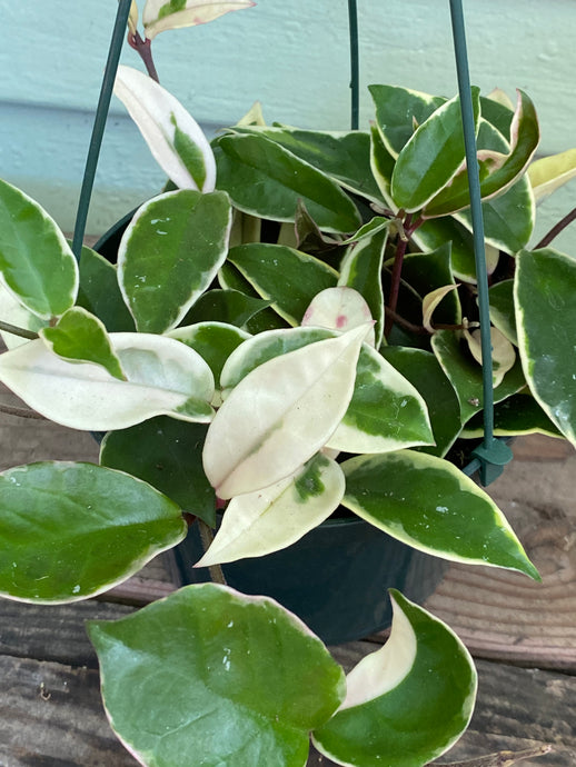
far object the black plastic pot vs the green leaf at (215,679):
The black plastic pot
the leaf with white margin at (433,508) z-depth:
45.4 centimetres
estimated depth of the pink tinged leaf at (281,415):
39.5 centimetres
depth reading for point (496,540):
43.5 centimetres
